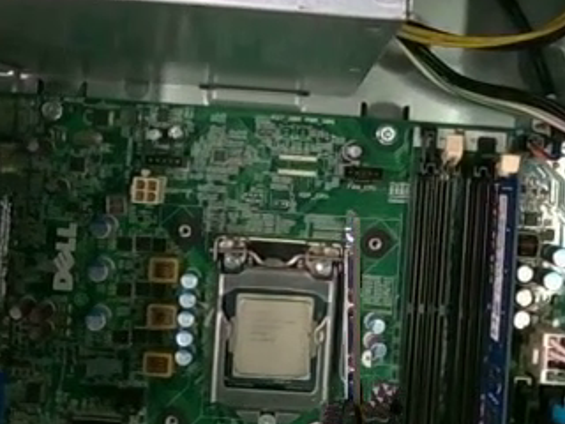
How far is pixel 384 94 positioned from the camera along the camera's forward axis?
283 millimetres

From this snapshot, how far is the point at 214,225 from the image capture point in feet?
0.914

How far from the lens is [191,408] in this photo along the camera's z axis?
0.929 ft

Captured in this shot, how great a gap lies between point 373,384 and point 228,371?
5.7cm

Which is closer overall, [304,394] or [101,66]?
[101,66]

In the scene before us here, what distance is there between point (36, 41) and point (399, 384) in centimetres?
18.3

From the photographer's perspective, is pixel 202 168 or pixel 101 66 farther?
pixel 202 168

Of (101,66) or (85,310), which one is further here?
(85,310)

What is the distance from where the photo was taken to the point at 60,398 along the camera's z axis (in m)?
0.285

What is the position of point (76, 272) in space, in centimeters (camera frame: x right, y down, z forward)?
(-8.1, 2.3, 28.2)

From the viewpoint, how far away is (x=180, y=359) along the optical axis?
27.5cm

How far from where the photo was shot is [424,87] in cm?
28.2

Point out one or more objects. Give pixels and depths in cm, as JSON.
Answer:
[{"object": "green board", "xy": [108, 255], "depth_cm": 28.1}]

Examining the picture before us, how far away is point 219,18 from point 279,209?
0.138m

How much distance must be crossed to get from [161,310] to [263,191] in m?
0.060

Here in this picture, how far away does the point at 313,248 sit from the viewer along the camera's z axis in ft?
0.903

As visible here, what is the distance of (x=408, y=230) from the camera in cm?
27.5

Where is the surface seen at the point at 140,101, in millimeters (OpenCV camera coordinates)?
(-56, -44, 278)
